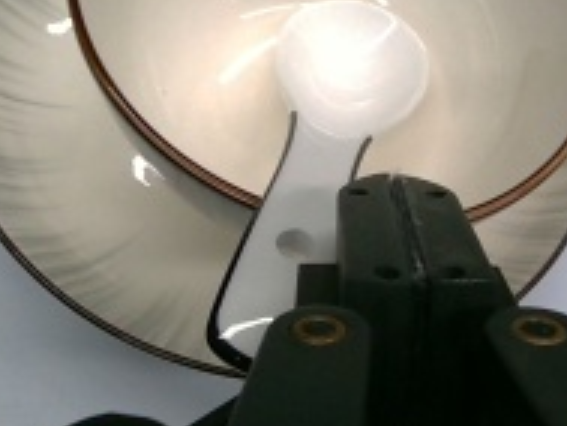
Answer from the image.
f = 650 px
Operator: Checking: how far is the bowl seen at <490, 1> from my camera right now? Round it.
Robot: 17 cm
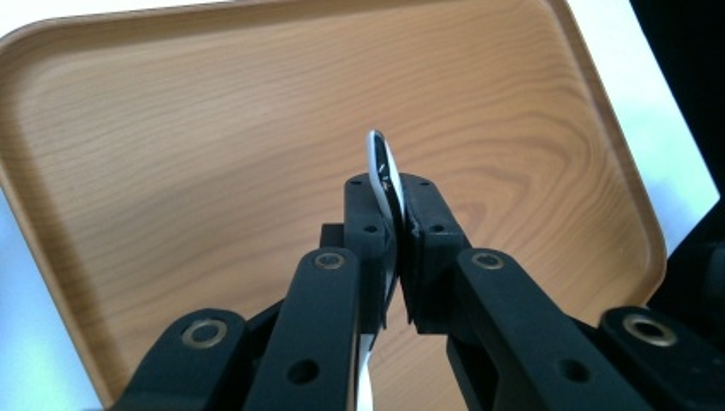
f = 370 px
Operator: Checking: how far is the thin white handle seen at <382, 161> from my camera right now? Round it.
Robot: 10 cm
